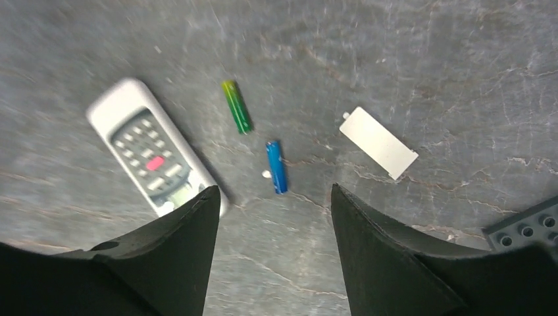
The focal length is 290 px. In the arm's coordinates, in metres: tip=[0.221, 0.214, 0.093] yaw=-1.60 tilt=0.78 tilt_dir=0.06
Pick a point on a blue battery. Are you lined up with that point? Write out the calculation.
Blue battery: pixel (276, 166)
Spot straight below the gripper: (285, 169)
Gap right in the image: about -0.007 m
Gap up in the image: about 0.003 m
Image right, in the arm's axes = (cos(yaw), sin(yaw)) = (cos(-1.60), sin(-1.60)) = (-0.029, -1.000)
Image up, in the arm's axes = (-sin(yaw), cos(yaw)) = (1.000, -0.029)
Move = gap right * image right + gap up * image up = -0.007 * (-0.029, -1.000) + 0.003 * (1.000, -0.029) = (0.003, 0.007) m
Goal = tip + move = (0.221, 0.214) + (0.003, 0.007) = (0.224, 0.221) m
Length of the move = sqrt(0.003^2 + 0.007^2) = 0.008 m
Lined up (within 0.02 m)? 0.008 < 0.02, so yes
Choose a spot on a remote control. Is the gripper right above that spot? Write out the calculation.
Remote control: pixel (152, 155)
Spot straight below the gripper: (285, 169)
Gap right in the image: about -0.105 m
Gap up in the image: about 0.013 m
Image right, in the arm's axes = (cos(yaw), sin(yaw)) = (cos(-1.60), sin(-1.60)) = (-0.029, -1.000)
Image up, in the arm's axes = (-sin(yaw), cos(yaw)) = (1.000, -0.029)
Move = gap right * image right + gap up * image up = -0.105 * (-0.029, -1.000) + 0.013 * (1.000, -0.029) = (0.016, 0.105) m
Goal = tip + move = (0.221, 0.214) + (0.016, 0.105) = (0.237, 0.319) m
Length of the move = sqrt(0.016^2 + 0.105^2) = 0.106 m
Lined up (within 0.02 m)? 0.106 >= 0.02, so no
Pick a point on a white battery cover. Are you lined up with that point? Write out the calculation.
White battery cover: pixel (378, 141)
Spot straight below the gripper: (285, 169)
Gap right in the image: about 0.072 m
Gap up in the image: about 0.023 m
Image right, in the arm's axes = (cos(yaw), sin(yaw)) = (cos(-1.60), sin(-1.60)) = (-0.029, -1.000)
Image up, in the arm's axes = (-sin(yaw), cos(yaw)) = (1.000, -0.029)
Move = gap right * image right + gap up * image up = 0.072 * (-0.029, -1.000) + 0.023 * (1.000, -0.029) = (0.021, -0.073) m
Goal = tip + move = (0.221, 0.214) + (0.021, -0.073) = (0.242, 0.141) m
Length of the move = sqrt(0.021^2 + (-0.073)^2) = 0.076 m
Lined up (within 0.02 m)? 0.076 >= 0.02, so no
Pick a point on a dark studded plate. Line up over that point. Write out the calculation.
Dark studded plate: pixel (527, 230)
Spot straight below the gripper: (285, 169)
Gap right in the image: about 0.184 m
Gap up in the image: about -0.046 m
Image right, in the arm's axes = (cos(yaw), sin(yaw)) = (cos(-1.60), sin(-1.60)) = (-0.029, -1.000)
Image up, in the arm's axes = (-sin(yaw), cos(yaw)) = (1.000, -0.029)
Move = gap right * image right + gap up * image up = 0.184 * (-0.029, -1.000) + (-0.046) * (1.000, -0.029) = (-0.051, -0.183) m
Goal = tip + move = (0.221, 0.214) + (-0.051, -0.183) = (0.170, 0.031) m
Length of the move = sqrt((-0.051)^2 + (-0.183)^2) = 0.190 m
Already lined up (within 0.02 m)? 0.190 >= 0.02, so no
